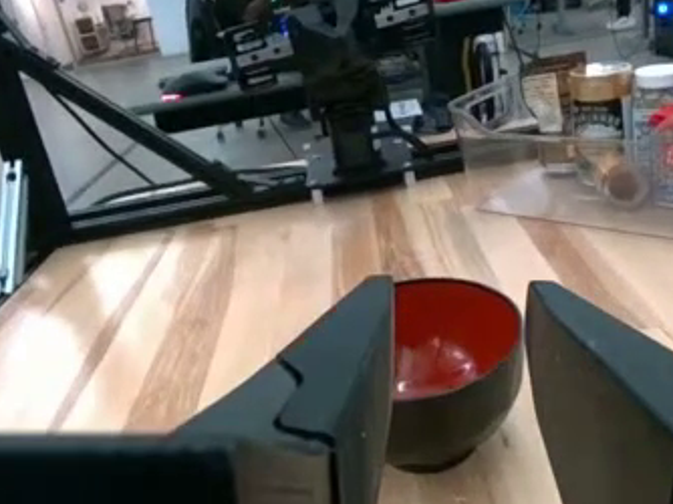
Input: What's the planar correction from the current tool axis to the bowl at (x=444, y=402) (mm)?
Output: right 8 millimetres, down 129 millimetres
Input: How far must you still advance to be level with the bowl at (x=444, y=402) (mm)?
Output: 140 millimetres
